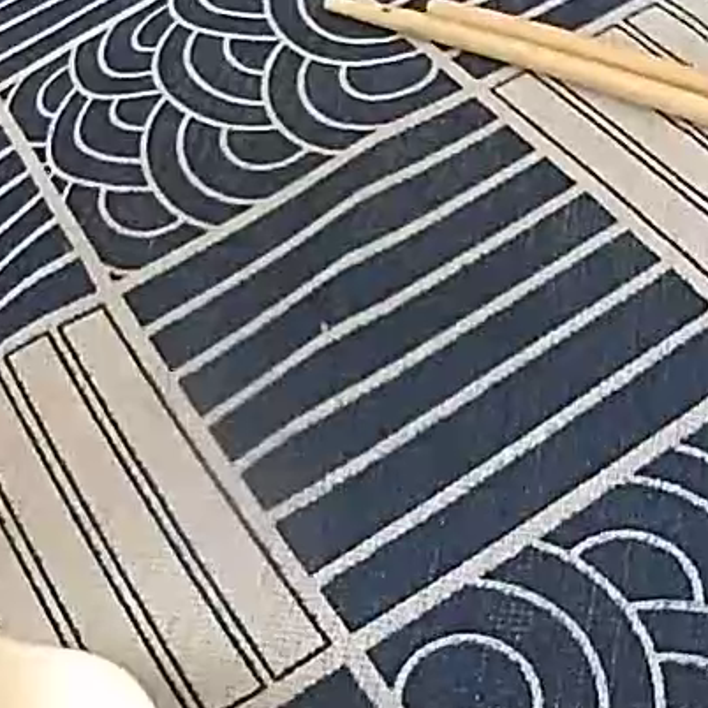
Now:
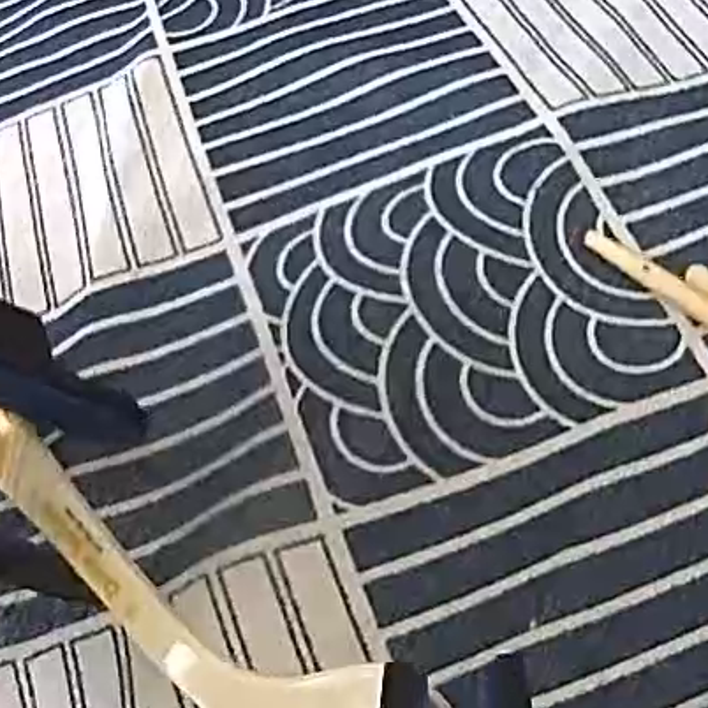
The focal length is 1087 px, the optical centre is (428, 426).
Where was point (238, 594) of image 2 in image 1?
[27, 373]
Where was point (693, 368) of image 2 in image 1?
[447, 84]
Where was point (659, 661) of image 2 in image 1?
[462, 335]
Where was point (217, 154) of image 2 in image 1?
out of view
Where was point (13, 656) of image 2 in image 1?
out of view
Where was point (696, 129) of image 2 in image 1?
out of view
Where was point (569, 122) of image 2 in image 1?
out of view
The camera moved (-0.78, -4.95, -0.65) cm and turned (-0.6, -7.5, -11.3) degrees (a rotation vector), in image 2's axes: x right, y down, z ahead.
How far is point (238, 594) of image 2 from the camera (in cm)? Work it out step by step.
Match in image 1: (27, 373)
Lens distortion: too large to triangulate
Estimated depth: about 18.3 cm
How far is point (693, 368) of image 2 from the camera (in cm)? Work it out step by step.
Match in image 1: (447, 84)
Lens distortion: too large to triangulate
Estimated depth: about 19.4 cm
